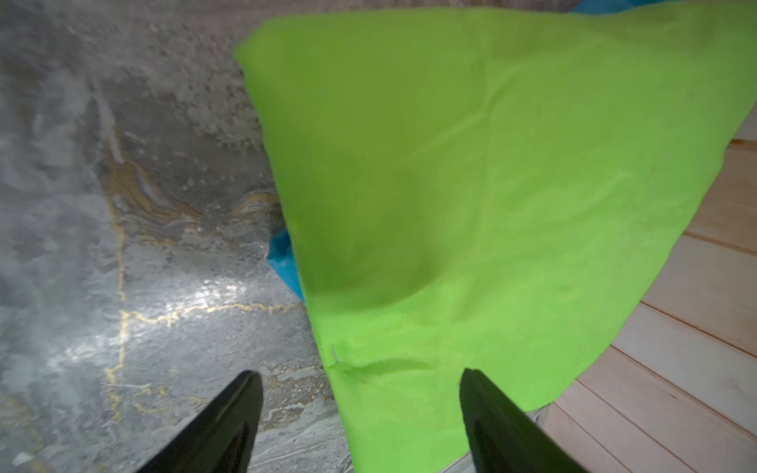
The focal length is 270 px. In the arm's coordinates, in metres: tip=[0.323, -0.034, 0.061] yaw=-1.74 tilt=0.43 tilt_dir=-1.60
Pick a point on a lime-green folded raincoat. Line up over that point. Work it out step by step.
Lime-green folded raincoat: pixel (471, 184)
Spot straight below the gripper: (325, 294)
Gap right in the picture ≈ 0.039 m
Gap up in the picture ≈ 0.063 m
Picture right, in the arm's axes = (cos(yaw), sin(yaw)) = (cos(-1.74), sin(-1.74)) = (-0.168, -0.986)
Picture up, in the arm's axes = (-sin(yaw), cos(yaw)) = (0.986, -0.168)
Move = gap right × picture right + gap up × picture up = 0.039 × (-0.168, -0.986) + 0.063 × (0.986, -0.168) = (0.056, -0.049) m
New position = tip + move = (0.323, -0.034) + (0.056, -0.049) = (0.379, -0.083) m
Distance to move = √(0.056² + (-0.049)²) = 0.074 m
Lined up already (within 0.02 m)? 0.074 ≥ 0.02, so no
